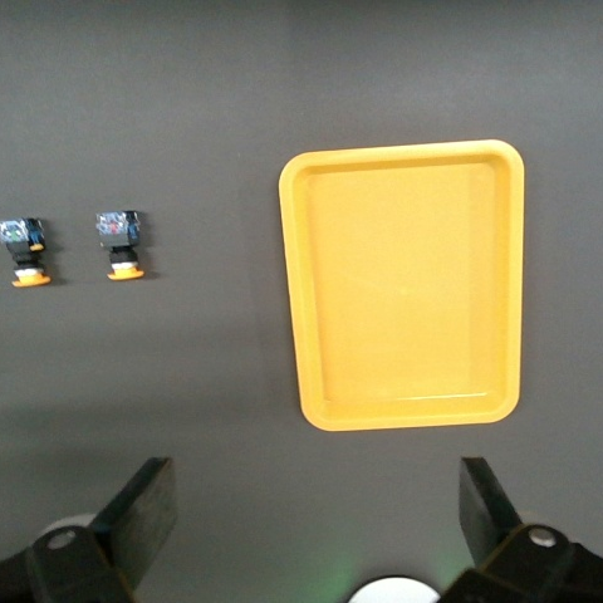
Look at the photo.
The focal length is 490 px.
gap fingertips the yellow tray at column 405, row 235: 43 centimetres
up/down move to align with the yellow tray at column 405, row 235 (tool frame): up: 9 centimetres
